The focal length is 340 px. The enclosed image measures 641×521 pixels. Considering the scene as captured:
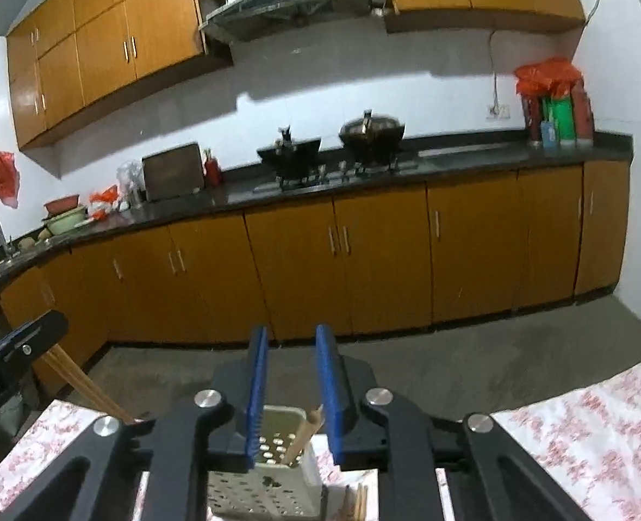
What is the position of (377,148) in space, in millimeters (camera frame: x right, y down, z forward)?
(262, -505, 1441)

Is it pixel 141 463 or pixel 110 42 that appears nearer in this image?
pixel 141 463

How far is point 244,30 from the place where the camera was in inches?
55.39

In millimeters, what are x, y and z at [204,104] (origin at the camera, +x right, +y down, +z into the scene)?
(-682, -934, 1757)

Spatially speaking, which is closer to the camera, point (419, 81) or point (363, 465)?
point (363, 465)

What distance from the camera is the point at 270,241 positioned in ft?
4.650

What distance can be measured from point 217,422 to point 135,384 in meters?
1.812

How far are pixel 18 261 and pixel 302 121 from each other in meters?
1.824

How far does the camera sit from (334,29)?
1.537 m

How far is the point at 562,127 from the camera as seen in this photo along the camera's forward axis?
4.507 ft

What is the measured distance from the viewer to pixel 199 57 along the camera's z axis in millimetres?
1356

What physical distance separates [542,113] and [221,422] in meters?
2.072

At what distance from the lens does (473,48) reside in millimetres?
1485

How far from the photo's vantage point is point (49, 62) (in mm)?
1304

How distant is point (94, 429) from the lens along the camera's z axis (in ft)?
0.192

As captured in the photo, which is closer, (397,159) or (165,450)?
(165,450)

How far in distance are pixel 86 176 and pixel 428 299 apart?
2.417 metres

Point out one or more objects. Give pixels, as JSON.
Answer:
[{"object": "wooden chopstick", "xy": [302, 437]}]
